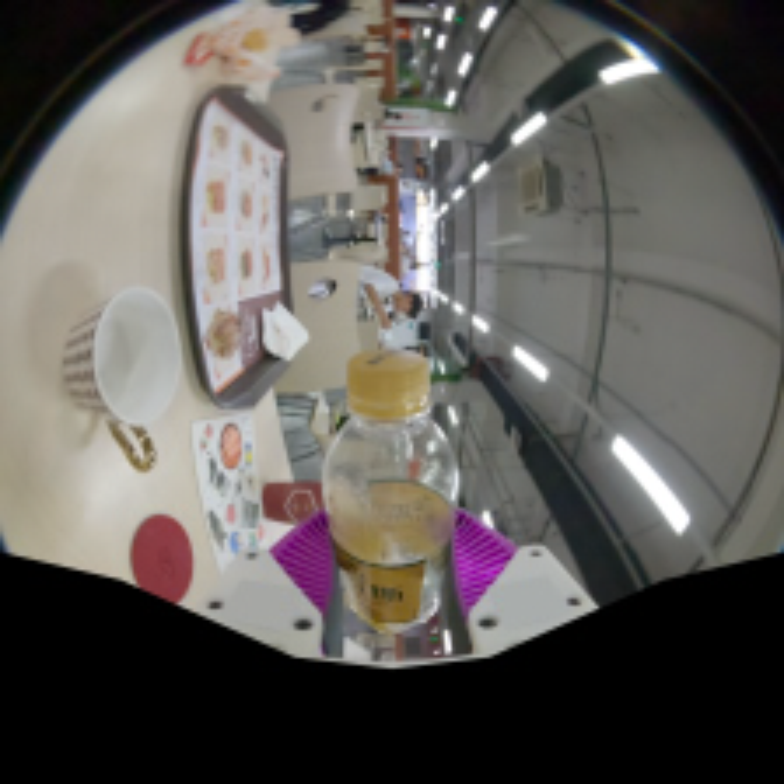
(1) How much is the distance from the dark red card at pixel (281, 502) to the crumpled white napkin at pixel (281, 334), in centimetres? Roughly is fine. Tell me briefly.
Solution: 26 cm or so.
